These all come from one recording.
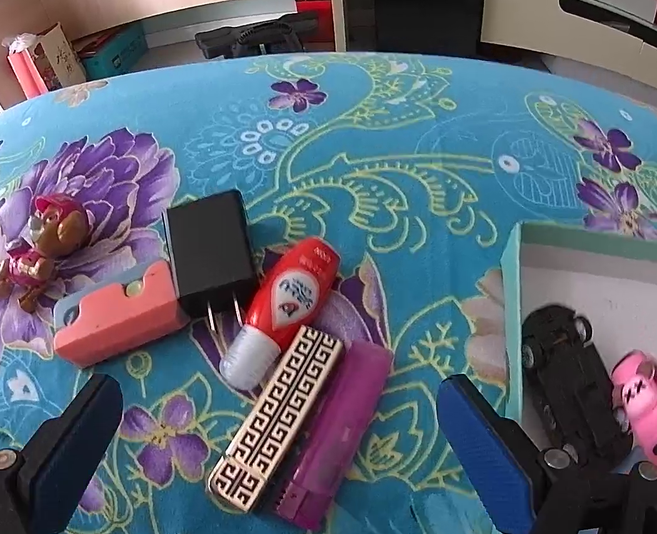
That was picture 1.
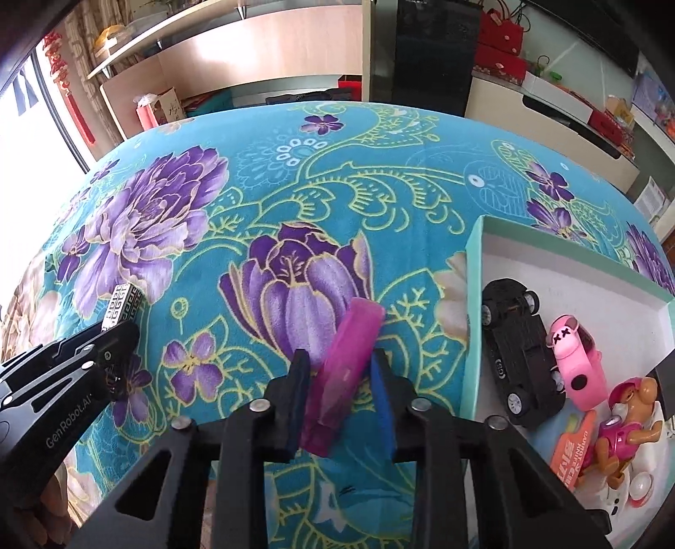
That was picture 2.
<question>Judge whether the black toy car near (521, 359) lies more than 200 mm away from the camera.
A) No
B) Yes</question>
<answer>A</answer>
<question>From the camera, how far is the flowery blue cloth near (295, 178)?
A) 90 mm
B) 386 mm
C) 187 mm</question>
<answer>C</answer>
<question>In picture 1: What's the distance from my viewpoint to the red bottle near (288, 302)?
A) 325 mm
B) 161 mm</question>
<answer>B</answer>
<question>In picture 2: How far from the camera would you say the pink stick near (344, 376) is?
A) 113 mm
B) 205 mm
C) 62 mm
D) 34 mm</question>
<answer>A</answer>
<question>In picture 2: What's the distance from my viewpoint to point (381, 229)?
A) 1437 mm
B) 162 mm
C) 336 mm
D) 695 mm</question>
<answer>B</answer>
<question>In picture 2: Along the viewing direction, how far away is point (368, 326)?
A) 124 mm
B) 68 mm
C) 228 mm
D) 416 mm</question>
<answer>A</answer>
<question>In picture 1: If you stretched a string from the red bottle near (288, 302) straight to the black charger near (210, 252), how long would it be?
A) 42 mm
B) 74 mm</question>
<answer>A</answer>
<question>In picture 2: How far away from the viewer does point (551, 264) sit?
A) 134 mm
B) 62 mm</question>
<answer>A</answer>
